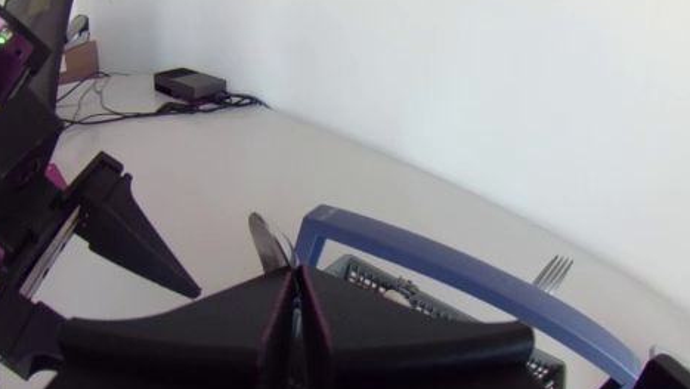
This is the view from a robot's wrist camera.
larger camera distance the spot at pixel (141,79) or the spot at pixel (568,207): the spot at pixel (141,79)
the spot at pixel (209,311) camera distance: 5.3 cm
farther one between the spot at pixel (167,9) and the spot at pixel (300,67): the spot at pixel (167,9)
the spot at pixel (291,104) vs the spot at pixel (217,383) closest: the spot at pixel (217,383)
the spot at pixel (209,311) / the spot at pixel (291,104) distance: 83.0 cm
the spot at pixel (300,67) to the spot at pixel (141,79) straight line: 67.3 cm
